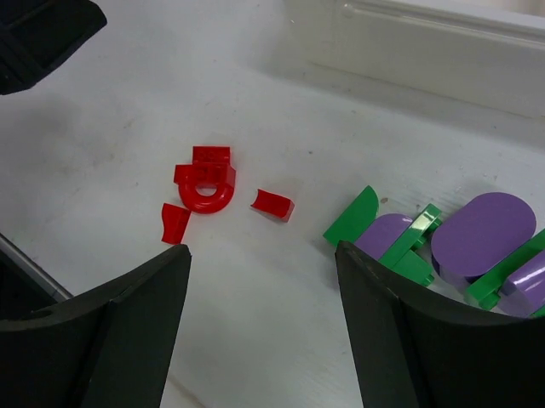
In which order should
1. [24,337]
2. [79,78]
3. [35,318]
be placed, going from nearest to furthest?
[24,337], [35,318], [79,78]

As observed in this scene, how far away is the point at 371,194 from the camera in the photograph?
0.750 ft

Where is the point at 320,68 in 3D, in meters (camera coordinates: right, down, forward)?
(0.040, -0.120, 0.291)

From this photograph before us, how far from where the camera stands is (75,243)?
31.5 cm

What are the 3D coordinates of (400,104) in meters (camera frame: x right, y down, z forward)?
(0.101, -0.082, 0.268)

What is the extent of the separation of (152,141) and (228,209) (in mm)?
106

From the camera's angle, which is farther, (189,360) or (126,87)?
(126,87)

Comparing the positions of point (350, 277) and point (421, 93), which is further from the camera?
point (421, 93)

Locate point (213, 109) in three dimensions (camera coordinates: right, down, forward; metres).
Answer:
(-0.056, -0.090, 0.309)

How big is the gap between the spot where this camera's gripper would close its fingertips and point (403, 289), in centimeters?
7.2

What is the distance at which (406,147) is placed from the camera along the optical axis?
0.854 ft

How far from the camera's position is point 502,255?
19.3 centimetres

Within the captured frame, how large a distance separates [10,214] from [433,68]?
0.409 metres

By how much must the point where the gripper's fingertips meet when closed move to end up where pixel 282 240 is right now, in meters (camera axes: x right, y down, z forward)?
(0.012, 0.008, 0.119)

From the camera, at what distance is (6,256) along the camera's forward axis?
32.8 centimetres

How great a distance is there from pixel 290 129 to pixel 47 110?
0.890 ft

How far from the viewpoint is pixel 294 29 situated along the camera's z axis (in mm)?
252

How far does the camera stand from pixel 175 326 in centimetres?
12.8

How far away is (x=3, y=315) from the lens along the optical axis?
1.009 feet

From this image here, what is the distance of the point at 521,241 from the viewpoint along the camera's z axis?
0.630 feet

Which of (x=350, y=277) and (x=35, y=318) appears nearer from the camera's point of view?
(x=35, y=318)

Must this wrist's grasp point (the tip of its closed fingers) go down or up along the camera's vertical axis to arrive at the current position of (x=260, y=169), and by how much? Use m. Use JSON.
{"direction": "up", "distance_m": 0.051}

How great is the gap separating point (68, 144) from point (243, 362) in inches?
10.83

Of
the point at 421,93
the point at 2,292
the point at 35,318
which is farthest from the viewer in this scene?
the point at 2,292

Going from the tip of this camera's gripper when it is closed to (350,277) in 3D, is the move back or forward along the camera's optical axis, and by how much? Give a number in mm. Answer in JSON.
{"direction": "back", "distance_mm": 29}

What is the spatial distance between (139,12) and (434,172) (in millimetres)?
339

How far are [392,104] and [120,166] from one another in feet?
0.824
